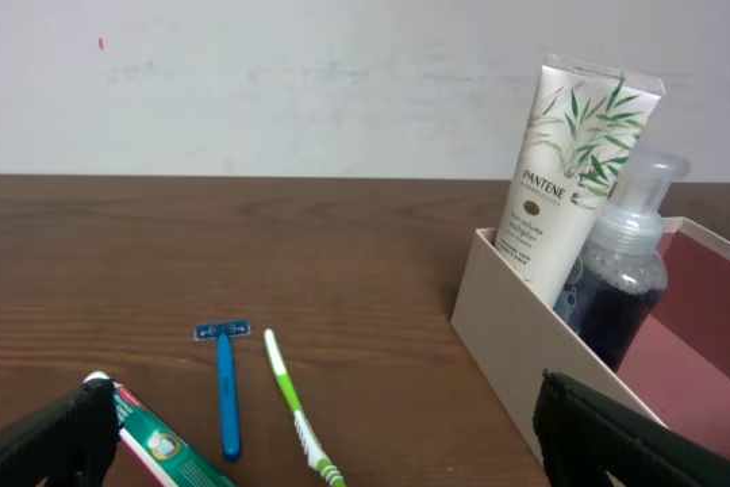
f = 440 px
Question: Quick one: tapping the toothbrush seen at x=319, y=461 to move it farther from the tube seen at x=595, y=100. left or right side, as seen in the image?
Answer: right

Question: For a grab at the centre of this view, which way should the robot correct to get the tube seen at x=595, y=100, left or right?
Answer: right

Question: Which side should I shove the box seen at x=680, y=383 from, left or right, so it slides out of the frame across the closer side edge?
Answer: left

